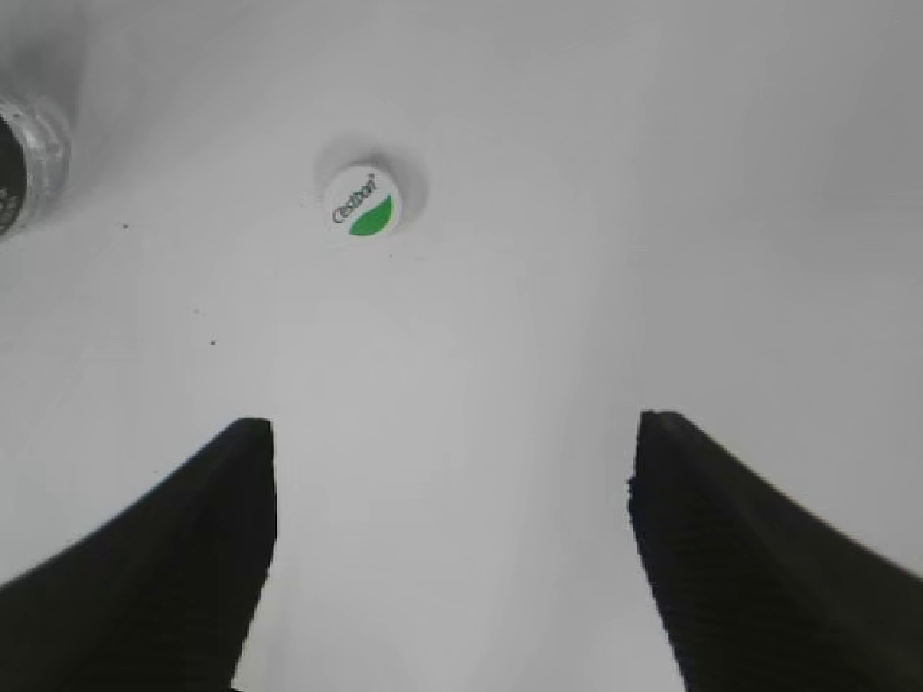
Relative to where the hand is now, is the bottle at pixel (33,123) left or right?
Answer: left
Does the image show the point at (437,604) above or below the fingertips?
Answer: below
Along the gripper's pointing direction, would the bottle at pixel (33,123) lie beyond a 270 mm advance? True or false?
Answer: false
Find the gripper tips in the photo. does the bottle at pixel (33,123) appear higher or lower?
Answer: higher
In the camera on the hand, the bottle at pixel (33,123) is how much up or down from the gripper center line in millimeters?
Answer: 32 up
